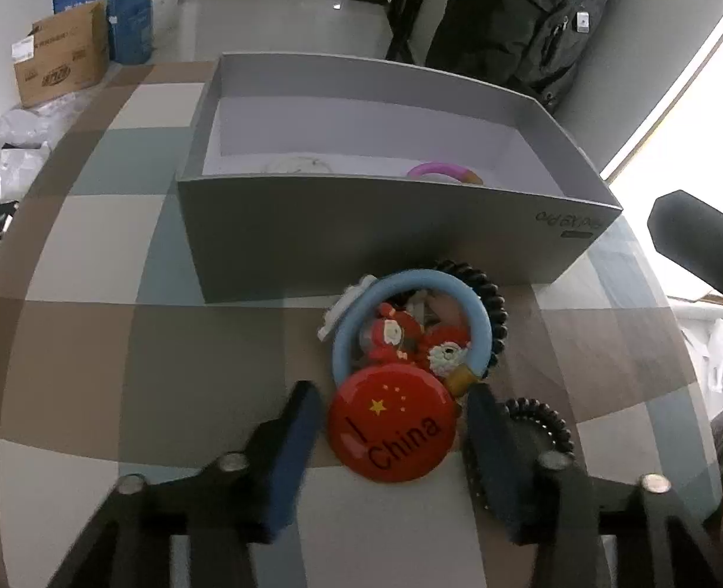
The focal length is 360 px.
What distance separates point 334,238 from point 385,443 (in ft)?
0.23

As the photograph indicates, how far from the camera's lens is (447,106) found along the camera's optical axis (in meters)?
0.18

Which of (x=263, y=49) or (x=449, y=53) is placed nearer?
(x=449, y=53)

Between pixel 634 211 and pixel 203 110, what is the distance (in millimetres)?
581

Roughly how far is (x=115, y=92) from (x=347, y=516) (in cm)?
30.7

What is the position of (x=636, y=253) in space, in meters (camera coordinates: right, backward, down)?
(0.218, -0.228, -0.034)

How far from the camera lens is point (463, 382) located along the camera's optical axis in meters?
0.11

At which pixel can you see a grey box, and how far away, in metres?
[392,231], 0.124 metres

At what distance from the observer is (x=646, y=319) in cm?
19.1

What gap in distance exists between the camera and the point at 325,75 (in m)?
0.16

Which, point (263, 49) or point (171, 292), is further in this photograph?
point (263, 49)

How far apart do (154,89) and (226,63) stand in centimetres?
12.2

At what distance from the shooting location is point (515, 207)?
0.12 metres

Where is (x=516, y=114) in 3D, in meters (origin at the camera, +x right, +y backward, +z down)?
(0.093, -0.189, -0.112)

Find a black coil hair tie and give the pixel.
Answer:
(490,301)

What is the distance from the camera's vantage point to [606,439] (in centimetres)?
13.9

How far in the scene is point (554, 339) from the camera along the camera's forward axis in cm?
16.5

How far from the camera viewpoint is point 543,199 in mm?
119

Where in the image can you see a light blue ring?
[412, 314]

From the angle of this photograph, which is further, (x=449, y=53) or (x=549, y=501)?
(x=449, y=53)
